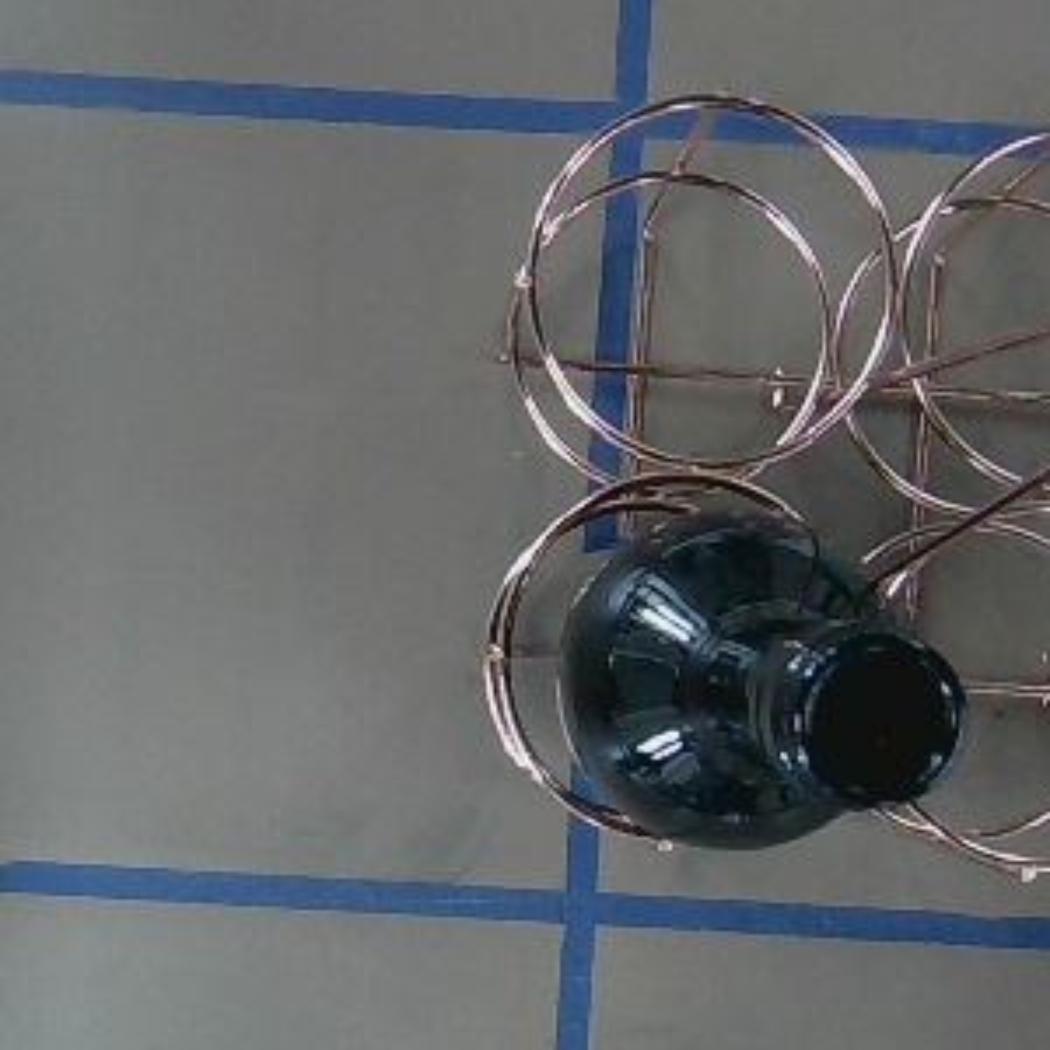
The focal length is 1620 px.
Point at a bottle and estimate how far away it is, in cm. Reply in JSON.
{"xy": [747, 705], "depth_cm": 28.0}
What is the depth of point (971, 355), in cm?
46.8
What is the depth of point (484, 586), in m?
0.489
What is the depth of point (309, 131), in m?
0.485
